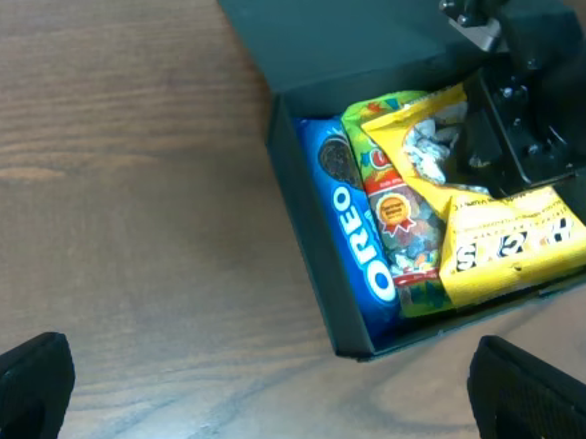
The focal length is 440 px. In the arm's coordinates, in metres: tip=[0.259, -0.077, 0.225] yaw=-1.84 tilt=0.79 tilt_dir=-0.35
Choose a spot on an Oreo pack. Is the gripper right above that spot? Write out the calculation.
Oreo pack: at (334, 170)
Where the gripper would land: (237, 353)
Offset right in the picture ≈ 0.066 m
Offset up in the picture ≈ 0.127 m
Picture right, in the arm's axes = (cos(yaw), sin(yaw)) = (cos(-1.84), sin(-1.84)) = (-0.266, -0.964)
Picture up, in the arm's axes = (-sin(yaw), cos(yaw)) = (0.964, -0.266)
Move = offset right * picture right + offset up * picture up = 0.066 * (-0.266, -0.964) + 0.127 * (0.964, -0.266) = (0.105, -0.097) m
New position = tip + move = (0.259, -0.077) + (0.105, -0.097) = (0.364, -0.174) m
Length of the move = sqrt(0.105^2 + (-0.097)^2) = 0.143 m
Lined up (within 0.02 m)? 0.143 >= 0.02, so no
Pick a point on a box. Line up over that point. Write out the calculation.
Box: at (349, 36)
Where the gripper would land: (237, 353)
Offset right in the picture ≈ 0.078 m
Offset up in the picture ≈ 0.236 m
Picture right, in the arm's axes = (cos(yaw), sin(yaw)) = (cos(-1.84), sin(-1.84)) = (-0.266, -0.964)
Picture up, in the arm's axes = (-sin(yaw), cos(yaw)) = (0.964, -0.266)
Move = offset right * picture right + offset up * picture up = 0.078 * (-0.266, -0.964) + 0.236 * (0.964, -0.266) = (0.207, -0.138) m
New position = tip + move = (0.259, -0.077) + (0.207, -0.138) = (0.466, -0.215) m
Length of the move = sqrt(0.207^2 + (-0.138)^2) = 0.249 m
Lined up to begin with (within 0.02 m)? 0.249 >= 0.02, so no
